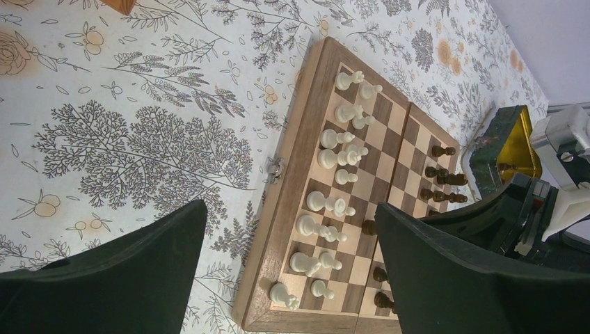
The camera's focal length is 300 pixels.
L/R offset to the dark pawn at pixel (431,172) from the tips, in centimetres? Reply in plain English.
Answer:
Laterally, the dark pawn at pixel (431,172) lies away from the gripper tips by 18.2 cm right.
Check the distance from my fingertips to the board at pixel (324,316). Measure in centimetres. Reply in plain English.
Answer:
Straight-line range from the fingertips to the board at pixel (324,316): 20.5 cm.
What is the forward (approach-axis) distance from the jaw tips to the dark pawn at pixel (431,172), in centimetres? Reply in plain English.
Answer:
Only counting the approach direction, the dark pawn at pixel (431,172) is forward of the fingertip plane by 17.3 cm.
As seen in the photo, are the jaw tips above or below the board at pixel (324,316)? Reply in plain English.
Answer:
In the photo, the jaw tips are above the board at pixel (324,316).
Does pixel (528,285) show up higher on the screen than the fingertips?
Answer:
No.
